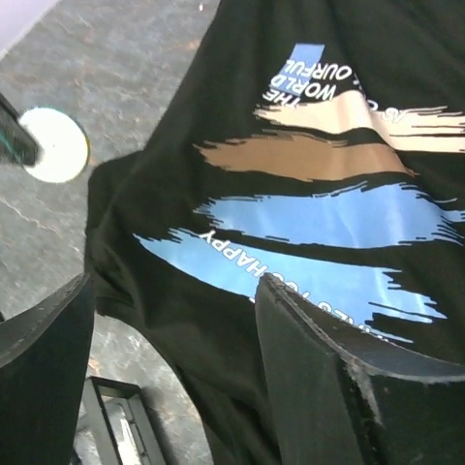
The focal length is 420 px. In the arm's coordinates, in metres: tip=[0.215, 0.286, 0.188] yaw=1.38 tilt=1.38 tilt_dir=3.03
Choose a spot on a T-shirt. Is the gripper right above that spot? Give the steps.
T-shirt: at (361, 165)
Spot straight below the gripper: (269, 361)
Gap right in the picture ≈ 0.085 m
Gap up in the picture ≈ 0.137 m
Picture right, in the arm's axes = (cos(yaw), sin(yaw)) = (cos(1.38), sin(1.38)) = (0.190, 0.982)
Picture up, in the arm's axes = (-sin(yaw), cos(yaw)) = (-0.982, 0.190)
Move = gap right · picture right + gap up · picture up = 0.085 · (0.190, 0.982) + 0.137 · (-0.982, 0.190) = (-0.118, 0.110) m
New position = tip + move = (0.215, 0.286) + (-0.118, 0.110) = (0.097, 0.396) m
Length of the move = √((-0.118)² + 0.110²) = 0.161 m
Lined up (within 0.02 m)? 0.161 ≥ 0.02, so no
